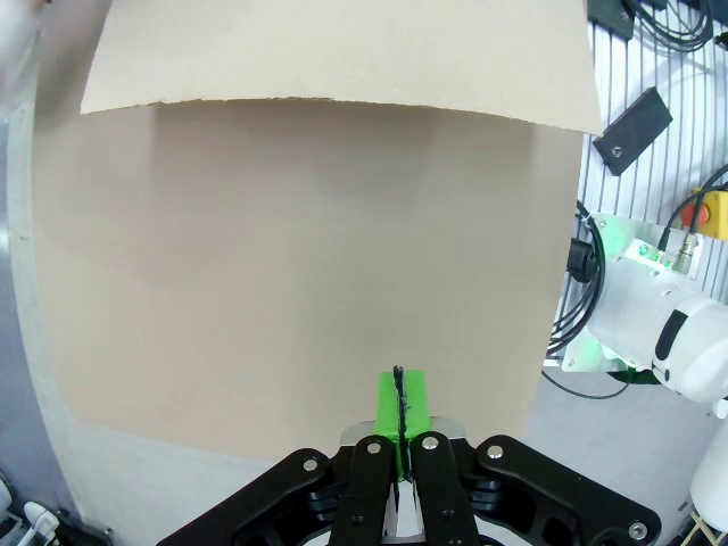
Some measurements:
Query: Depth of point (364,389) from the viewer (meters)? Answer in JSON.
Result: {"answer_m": 0.422}
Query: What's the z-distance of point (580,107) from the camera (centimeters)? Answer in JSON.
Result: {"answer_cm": 21.4}
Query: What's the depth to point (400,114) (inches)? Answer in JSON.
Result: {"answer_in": 13.7}
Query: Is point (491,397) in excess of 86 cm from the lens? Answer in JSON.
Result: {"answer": false}
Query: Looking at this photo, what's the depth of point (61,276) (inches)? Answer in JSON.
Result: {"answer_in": 15.4}
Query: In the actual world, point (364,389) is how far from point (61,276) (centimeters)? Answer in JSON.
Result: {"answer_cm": 37.3}
